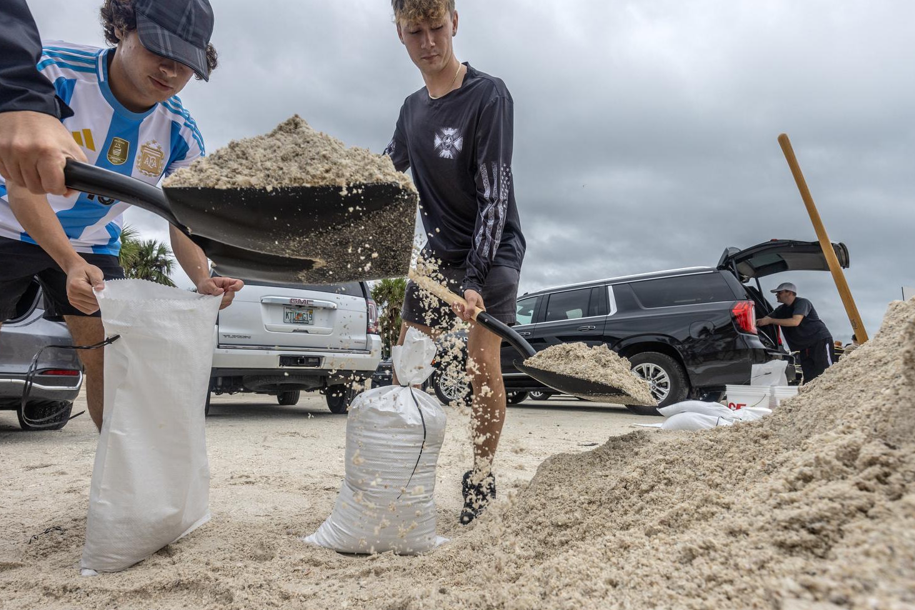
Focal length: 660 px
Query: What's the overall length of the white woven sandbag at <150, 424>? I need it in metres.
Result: 0.56 m
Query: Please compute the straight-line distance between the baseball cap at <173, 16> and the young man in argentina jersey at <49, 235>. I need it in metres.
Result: 0.54 m
